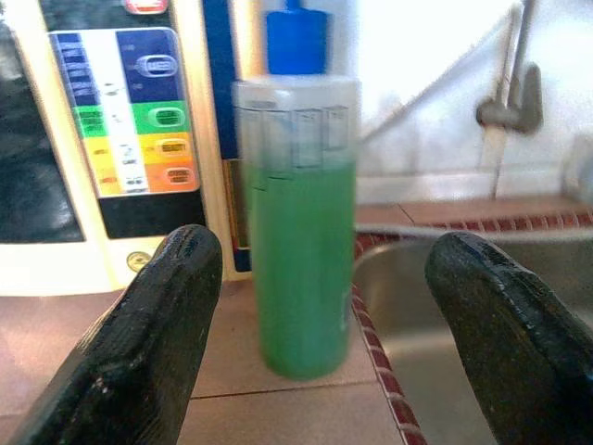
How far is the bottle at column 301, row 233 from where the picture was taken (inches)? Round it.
7 in.

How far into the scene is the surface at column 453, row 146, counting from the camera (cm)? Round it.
It's about 46 cm away.

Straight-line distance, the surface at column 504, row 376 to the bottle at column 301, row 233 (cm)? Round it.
Straight line: 12 cm.

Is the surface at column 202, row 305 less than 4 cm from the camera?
no

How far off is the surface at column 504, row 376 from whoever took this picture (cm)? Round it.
The depth is 7 cm.

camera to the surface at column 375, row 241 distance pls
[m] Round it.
Estimated at 0.40 m.

